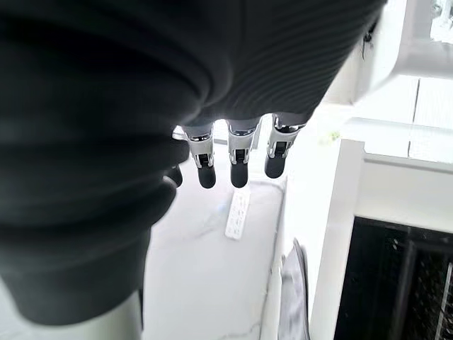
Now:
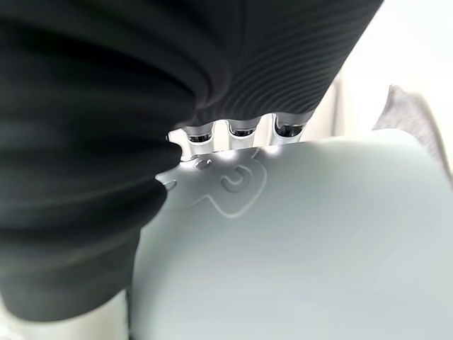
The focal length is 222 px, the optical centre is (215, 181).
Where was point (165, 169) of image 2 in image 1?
on the gripper
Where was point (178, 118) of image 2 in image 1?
on the gripper
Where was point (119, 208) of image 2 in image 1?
on the gripper
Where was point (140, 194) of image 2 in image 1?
on the gripper
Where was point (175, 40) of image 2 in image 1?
on the gripper
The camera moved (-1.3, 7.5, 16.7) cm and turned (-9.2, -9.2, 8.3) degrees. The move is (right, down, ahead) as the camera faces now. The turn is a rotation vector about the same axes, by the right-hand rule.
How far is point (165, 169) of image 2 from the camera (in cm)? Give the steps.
Match in image 1: it moves with the camera, so can't triangulate
Depth by eye ≈ 7.0 cm
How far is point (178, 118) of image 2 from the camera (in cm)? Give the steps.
Match in image 1: it moves with the camera, so can't triangulate
Depth by eye ≈ 6.6 cm
